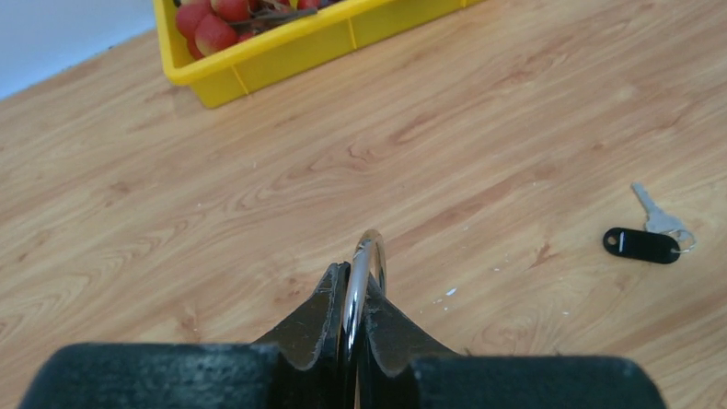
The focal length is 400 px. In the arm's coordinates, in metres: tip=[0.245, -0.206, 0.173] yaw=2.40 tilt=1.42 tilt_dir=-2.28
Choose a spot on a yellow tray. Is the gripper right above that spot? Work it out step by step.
Yellow tray: pixel (353, 23)
Spot straight below the gripper: (390, 359)
Error right in the picture ≈ -0.018 m
Error up in the picture ≈ 0.313 m
Picture right, in the arm's axes = (cos(yaw), sin(yaw)) = (cos(2.40), sin(2.40)) = (-0.737, 0.675)
Picture up, in the arm's axes = (-sin(yaw), cos(yaw)) = (-0.675, -0.737)
Move = error right × picture right + error up × picture up = -0.018 × (-0.737, 0.675) + 0.313 × (-0.675, -0.737) = (-0.198, -0.243) m
Goal = tip + move = (0.245, -0.206) + (-0.198, -0.243) = (0.047, -0.449) m
Distance to move = √((-0.198)² + (-0.243)²) = 0.313 m
Lined up (within 0.02 m)? 0.313 ≥ 0.02, so no
